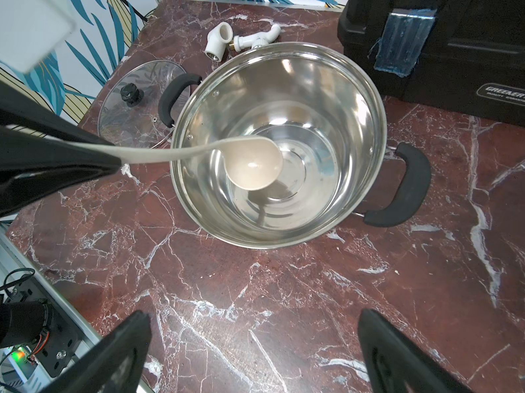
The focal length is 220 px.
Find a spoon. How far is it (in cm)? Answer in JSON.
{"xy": [253, 158], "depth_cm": 31.9}
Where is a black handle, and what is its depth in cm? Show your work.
Pixel: (185, 80)
Opposite edges: (161, 120), (190, 73)
Span in pixels = √((190 - 161)² + (120 - 73)²) = 55 px
Physical span ≈ 8.0 cm
Distance from the camera = focal length · physical span / span in pixels = 220 · 8.0 / 55 = 32.0 cm
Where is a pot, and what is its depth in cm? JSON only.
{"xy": [290, 92], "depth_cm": 33.6}
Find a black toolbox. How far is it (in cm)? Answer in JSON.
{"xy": [493, 69], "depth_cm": 24.9}
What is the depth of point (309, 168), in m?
0.362
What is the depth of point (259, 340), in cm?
30.9
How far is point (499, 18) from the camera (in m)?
0.214
